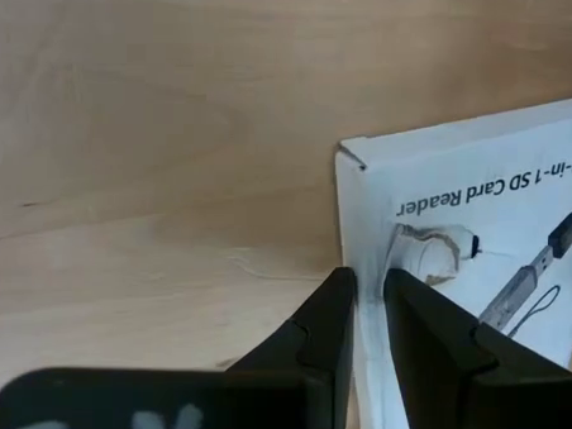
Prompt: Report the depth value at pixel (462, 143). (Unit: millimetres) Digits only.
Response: 88

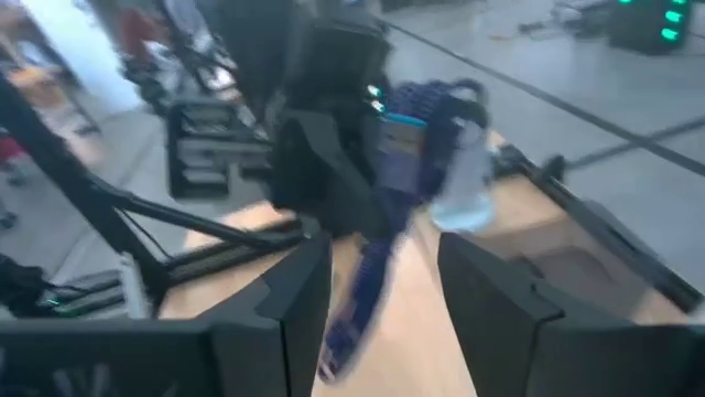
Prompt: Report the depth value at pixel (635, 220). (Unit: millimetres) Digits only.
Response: 1555

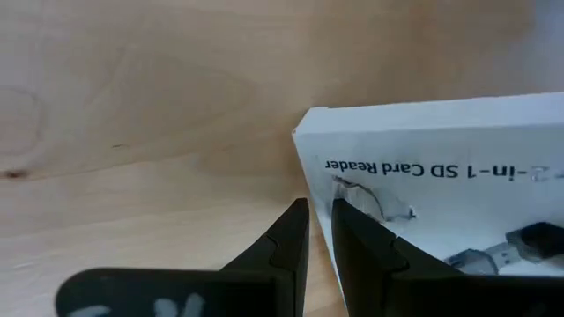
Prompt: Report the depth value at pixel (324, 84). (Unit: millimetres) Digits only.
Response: 86

